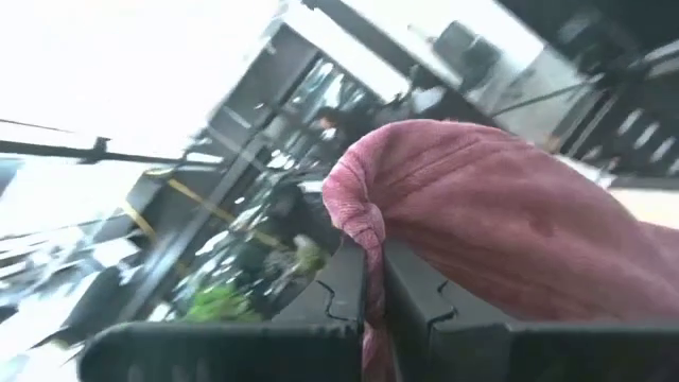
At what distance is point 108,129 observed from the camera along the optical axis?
2.14 metres

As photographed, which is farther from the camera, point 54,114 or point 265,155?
point 265,155

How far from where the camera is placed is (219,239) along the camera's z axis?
455.0cm

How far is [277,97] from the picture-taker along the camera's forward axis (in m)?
4.14

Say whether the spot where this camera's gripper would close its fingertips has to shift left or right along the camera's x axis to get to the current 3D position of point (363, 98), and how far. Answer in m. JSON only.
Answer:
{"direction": "right", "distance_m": 0.245}

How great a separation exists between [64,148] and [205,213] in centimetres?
276.8

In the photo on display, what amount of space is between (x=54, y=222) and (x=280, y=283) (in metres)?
2.58

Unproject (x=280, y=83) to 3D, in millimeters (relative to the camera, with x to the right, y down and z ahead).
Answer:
(-735, -1338, 4131)

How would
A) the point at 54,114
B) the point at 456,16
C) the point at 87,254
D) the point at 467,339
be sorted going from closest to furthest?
1. the point at 467,339
2. the point at 54,114
3. the point at 456,16
4. the point at 87,254

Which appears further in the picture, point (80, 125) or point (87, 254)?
point (87, 254)

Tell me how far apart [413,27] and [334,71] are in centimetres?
99.8

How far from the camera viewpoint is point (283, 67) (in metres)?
4.11

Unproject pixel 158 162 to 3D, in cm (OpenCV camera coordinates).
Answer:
(-154.2, -26.6, 287.8)

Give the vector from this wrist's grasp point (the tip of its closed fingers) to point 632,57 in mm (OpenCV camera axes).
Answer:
(546, -280, 540)

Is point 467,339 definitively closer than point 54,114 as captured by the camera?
Yes

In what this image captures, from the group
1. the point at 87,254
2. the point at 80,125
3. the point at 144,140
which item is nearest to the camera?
the point at 80,125

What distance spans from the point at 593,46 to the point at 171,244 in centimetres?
486.6

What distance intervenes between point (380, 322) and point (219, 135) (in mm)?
4488

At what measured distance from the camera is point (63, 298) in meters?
3.94

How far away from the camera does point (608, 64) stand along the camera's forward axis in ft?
2.14

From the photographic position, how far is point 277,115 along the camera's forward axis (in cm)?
417.4

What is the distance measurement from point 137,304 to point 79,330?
2.283 ft

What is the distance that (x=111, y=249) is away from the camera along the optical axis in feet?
14.57

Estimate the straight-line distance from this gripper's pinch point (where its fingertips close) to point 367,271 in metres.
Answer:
0.03

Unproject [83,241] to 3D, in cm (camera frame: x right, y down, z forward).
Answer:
(-301.3, 54.7, 396.5)

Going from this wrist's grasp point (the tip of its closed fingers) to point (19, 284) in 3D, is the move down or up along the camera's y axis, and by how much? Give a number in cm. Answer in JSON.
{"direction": "down", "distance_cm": 86.6}

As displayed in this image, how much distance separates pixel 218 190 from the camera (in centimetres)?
445.7
